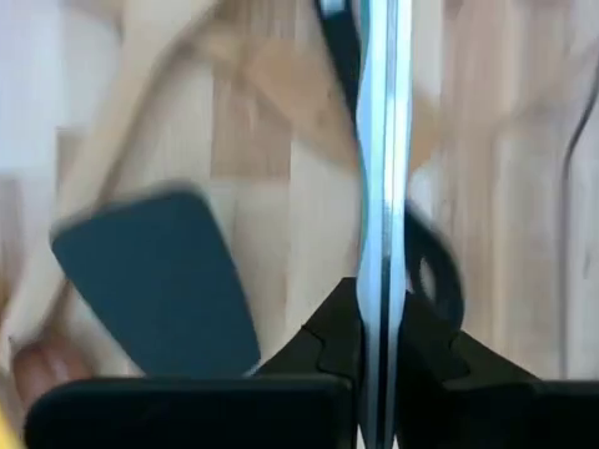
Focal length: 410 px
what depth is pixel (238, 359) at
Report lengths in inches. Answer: 9.0 in, roughly.
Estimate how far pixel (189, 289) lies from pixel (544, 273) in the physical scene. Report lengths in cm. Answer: About 20.5 cm, straight-line.
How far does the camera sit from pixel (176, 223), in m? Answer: Maybe 0.200 m.
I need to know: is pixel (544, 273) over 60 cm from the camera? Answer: no
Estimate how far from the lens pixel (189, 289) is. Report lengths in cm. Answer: Roughly 21.1 cm.
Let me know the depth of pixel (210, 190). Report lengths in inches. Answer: The depth is 9.4 in.
